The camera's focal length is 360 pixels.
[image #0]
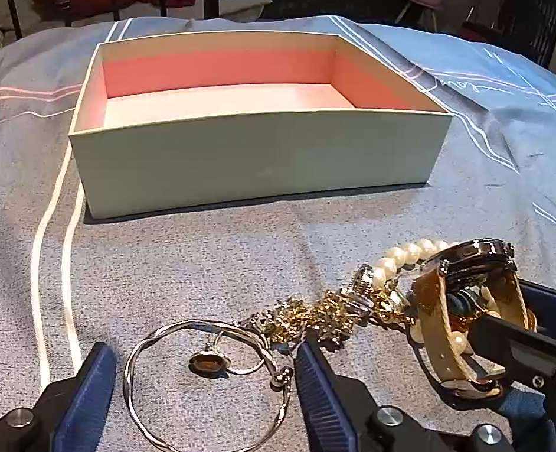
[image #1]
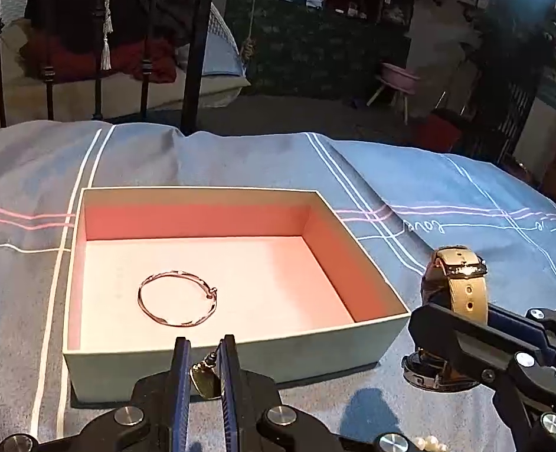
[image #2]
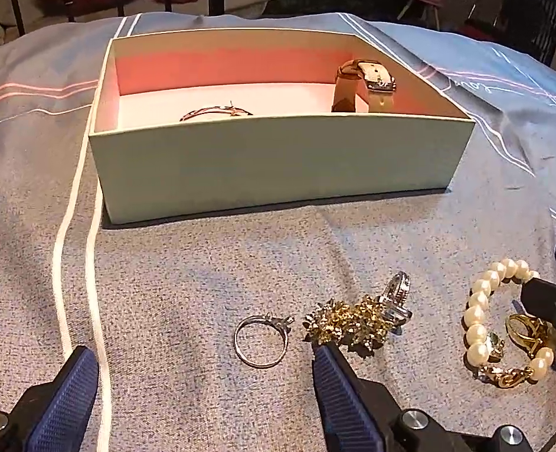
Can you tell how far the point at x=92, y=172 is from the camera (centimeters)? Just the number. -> 17.6
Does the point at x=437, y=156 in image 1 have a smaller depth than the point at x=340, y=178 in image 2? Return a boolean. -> false
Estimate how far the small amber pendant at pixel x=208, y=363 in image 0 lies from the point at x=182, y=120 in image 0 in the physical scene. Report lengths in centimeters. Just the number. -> 9.4
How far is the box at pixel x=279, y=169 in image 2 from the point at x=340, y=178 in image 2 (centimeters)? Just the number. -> 3.4
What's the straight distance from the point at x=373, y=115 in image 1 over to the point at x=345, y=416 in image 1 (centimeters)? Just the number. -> 293.1
